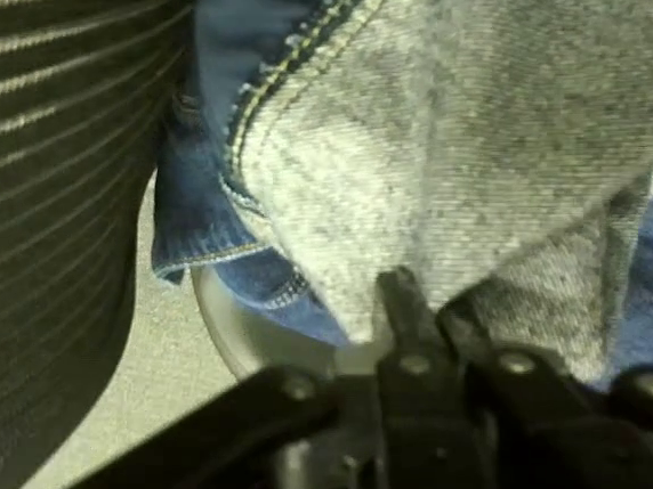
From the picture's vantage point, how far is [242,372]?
507 millimetres

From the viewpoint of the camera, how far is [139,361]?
1.104 metres

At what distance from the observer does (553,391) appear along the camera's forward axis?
0.403 feet

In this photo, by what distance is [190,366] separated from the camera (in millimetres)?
1103

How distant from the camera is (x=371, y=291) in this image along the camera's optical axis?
0.177 metres

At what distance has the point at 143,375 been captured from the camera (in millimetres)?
1113

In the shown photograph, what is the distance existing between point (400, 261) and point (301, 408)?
0.061 m

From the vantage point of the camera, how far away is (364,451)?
0.409 ft

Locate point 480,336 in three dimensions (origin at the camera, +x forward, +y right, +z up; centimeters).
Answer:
(14.2, 2.5, -1.5)

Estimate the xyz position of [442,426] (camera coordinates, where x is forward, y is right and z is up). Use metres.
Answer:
(0.105, 0.014, -0.022)

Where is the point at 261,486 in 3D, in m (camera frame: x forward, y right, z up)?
(0.118, -0.009, -0.034)

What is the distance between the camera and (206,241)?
34.9 cm

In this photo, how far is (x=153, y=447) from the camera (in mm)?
106

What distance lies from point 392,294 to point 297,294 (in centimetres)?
23.2
